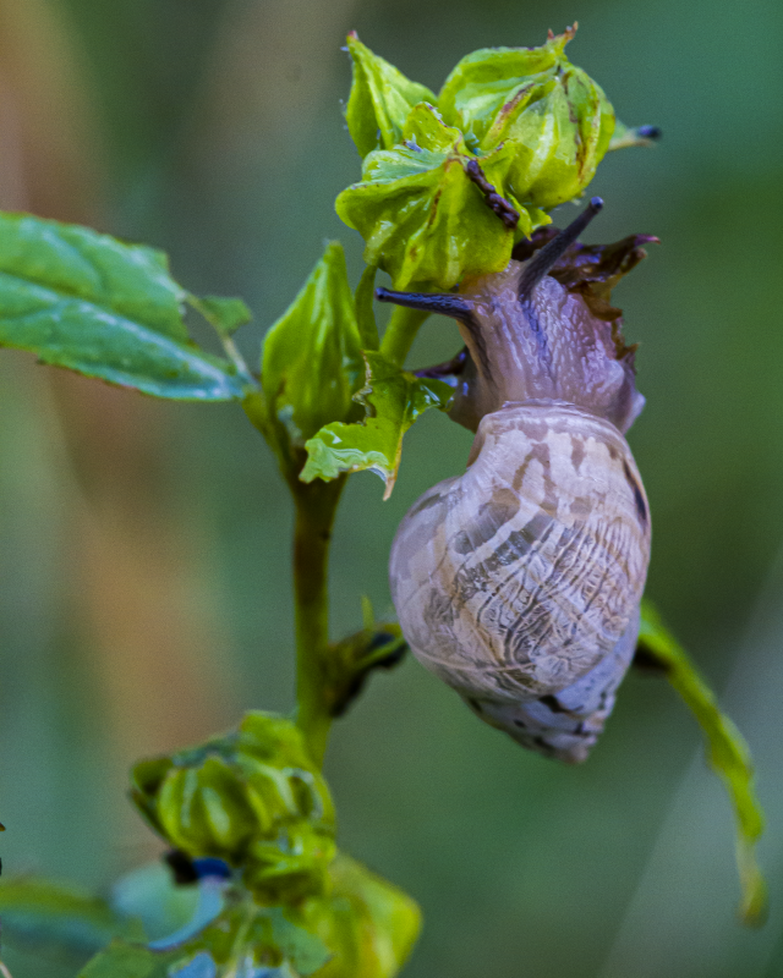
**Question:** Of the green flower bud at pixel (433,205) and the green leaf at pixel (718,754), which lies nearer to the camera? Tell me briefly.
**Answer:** The green flower bud is nearer the lens.

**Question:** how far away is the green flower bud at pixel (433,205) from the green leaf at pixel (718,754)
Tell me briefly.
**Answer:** About 4.6 cm apart.

